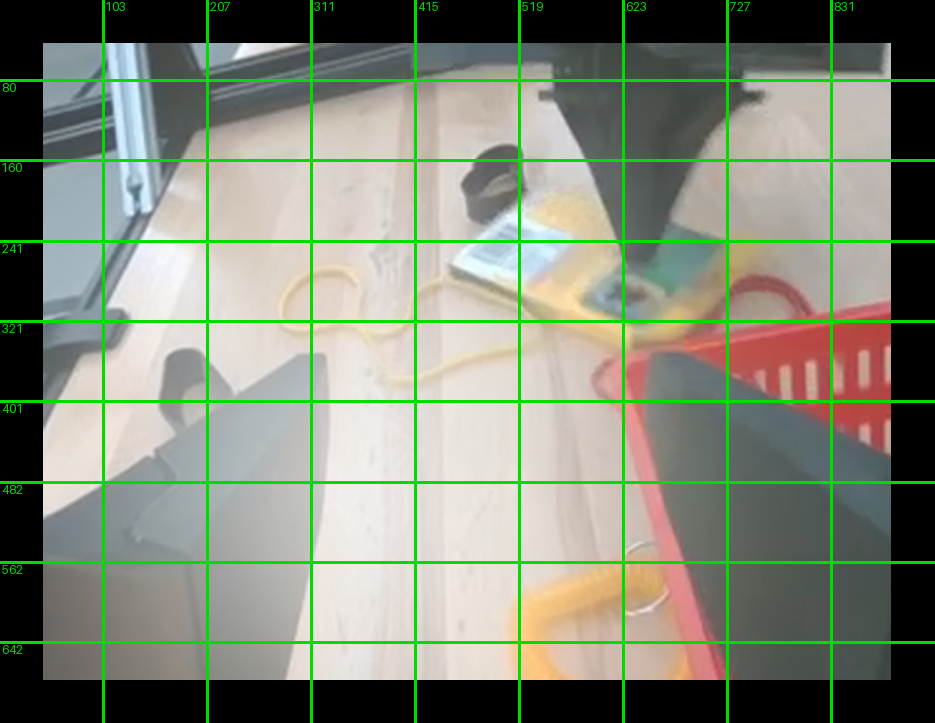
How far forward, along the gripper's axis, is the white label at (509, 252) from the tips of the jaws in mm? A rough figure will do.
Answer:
Close to 257 mm.
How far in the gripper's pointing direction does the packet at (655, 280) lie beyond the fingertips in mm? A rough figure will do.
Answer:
214 mm forward.
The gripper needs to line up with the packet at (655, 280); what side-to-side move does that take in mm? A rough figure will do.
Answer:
Looks like 92 mm right.
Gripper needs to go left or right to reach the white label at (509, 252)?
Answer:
Looks like right.
